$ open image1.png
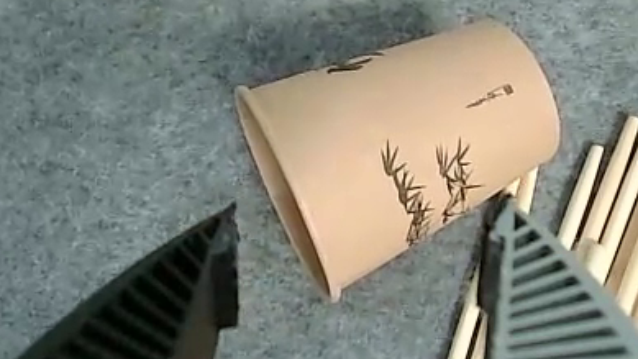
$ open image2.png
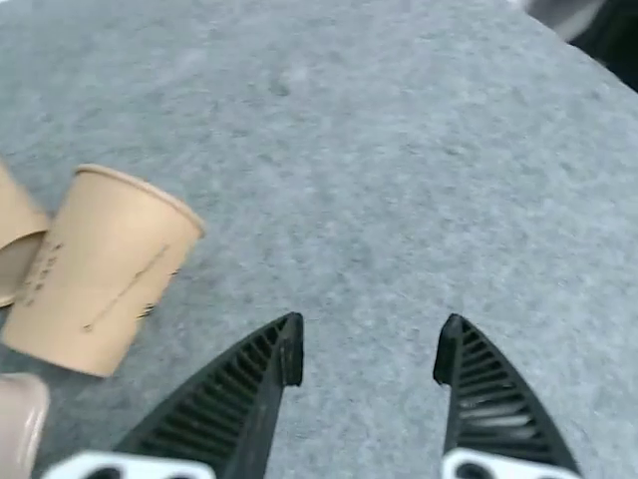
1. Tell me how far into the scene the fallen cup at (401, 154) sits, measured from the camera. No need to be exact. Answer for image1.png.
about 21 centimetres
